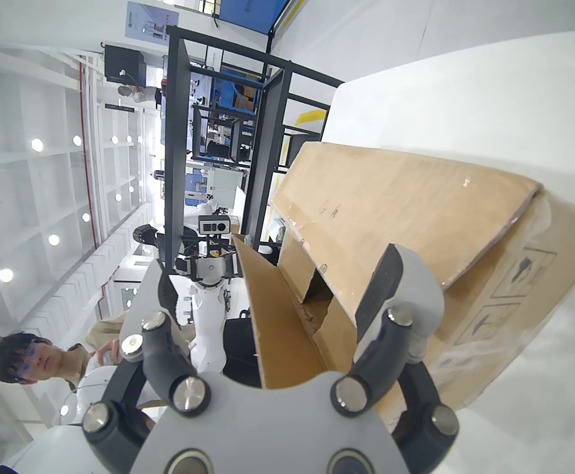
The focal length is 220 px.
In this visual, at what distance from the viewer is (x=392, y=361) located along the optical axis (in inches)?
2.51

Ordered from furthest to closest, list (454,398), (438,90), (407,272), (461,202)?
(438,90)
(454,398)
(461,202)
(407,272)

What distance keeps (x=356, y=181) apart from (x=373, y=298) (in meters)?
0.158

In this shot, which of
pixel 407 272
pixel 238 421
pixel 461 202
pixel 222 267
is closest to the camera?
pixel 238 421

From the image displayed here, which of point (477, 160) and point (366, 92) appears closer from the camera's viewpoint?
point (477, 160)

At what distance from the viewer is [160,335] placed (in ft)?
0.236

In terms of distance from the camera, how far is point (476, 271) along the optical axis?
12.0 centimetres

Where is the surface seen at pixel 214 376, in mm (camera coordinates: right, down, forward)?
(-20, 42, 63)

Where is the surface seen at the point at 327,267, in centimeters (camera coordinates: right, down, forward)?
(4.4, 3.2, 21.2)

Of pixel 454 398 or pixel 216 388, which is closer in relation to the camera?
pixel 216 388

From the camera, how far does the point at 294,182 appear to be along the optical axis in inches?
13.31

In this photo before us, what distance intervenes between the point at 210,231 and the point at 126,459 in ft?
1.390

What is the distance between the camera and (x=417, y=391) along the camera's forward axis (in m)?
0.071

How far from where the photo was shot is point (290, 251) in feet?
1.247

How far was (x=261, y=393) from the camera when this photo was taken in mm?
61

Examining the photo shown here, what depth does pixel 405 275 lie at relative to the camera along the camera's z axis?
0.257 ft

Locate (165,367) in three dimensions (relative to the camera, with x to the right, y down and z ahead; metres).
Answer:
(-0.036, 0.040, 0.065)

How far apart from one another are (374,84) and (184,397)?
0.570 metres

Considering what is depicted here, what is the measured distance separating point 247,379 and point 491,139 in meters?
1.028

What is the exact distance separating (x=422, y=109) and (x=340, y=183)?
0.768 ft

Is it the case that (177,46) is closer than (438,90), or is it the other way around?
(438,90)

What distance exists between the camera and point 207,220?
0.454 meters

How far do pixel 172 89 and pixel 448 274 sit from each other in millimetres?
775
